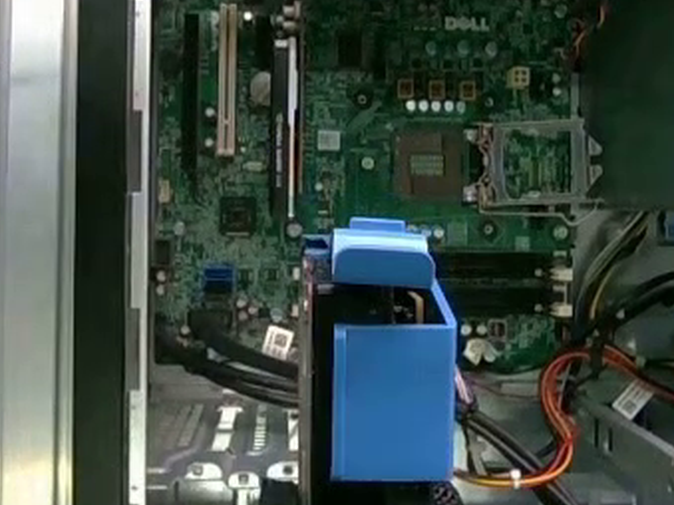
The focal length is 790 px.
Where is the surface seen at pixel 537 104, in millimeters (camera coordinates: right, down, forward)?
(118, -88, 461)

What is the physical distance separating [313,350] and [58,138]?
37.1cm

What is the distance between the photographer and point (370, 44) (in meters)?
0.454

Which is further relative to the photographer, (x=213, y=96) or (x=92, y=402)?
(x=213, y=96)

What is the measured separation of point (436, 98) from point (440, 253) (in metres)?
0.090

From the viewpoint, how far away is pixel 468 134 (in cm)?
45.9

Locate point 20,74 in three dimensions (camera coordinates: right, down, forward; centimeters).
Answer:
(-18.8, -10.6, 45.6)

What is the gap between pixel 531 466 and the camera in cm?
39.3

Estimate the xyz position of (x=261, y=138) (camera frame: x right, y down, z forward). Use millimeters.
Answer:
(-44, -66, 449)

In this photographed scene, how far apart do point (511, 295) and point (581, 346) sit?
4.9 centimetres

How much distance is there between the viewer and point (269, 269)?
1.488ft

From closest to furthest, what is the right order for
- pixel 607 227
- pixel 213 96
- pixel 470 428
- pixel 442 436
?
pixel 442 436 → pixel 470 428 → pixel 213 96 → pixel 607 227

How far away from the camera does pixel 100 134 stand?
29.4 centimetres

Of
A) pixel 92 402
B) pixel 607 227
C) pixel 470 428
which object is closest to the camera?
pixel 92 402

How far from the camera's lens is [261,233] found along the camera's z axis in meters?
0.454

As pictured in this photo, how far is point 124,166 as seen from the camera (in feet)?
0.972

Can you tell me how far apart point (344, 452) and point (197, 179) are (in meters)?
0.337

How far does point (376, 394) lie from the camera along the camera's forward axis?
129 mm

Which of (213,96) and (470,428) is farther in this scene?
(213,96)

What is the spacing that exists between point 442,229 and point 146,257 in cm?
20.3

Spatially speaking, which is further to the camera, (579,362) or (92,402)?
(579,362)

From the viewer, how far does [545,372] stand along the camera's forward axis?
44.0cm
